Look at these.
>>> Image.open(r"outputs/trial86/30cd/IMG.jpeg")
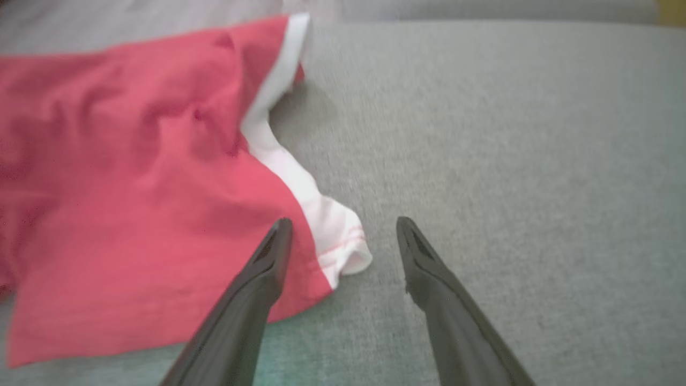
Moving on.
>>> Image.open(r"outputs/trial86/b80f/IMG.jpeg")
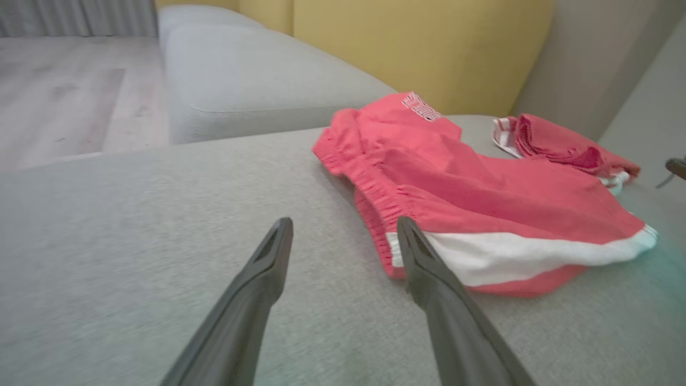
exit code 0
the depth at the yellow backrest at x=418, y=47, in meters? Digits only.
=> 0.691
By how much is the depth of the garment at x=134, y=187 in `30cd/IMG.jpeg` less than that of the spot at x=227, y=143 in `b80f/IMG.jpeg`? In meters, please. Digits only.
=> 0.175
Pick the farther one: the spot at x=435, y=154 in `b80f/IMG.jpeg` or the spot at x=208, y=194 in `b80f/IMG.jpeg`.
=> spot at x=435, y=154 in `b80f/IMG.jpeg`
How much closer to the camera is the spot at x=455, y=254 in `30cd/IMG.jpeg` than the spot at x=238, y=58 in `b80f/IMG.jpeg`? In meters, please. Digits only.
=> 0.548
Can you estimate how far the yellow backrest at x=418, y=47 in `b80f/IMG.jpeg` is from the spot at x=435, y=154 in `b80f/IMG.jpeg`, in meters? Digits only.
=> 0.597
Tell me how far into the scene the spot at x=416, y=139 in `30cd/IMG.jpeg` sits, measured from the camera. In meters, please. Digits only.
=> 0.154
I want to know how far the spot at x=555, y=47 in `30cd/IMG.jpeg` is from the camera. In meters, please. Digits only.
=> 0.219
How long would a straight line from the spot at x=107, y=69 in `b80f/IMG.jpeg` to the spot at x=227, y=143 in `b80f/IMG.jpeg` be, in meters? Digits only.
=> 2.015
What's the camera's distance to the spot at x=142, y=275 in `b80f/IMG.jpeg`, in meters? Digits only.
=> 0.144
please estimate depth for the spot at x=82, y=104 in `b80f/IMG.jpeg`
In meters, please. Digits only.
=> 1.157
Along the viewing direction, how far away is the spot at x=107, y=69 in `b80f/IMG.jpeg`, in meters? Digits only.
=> 1.577
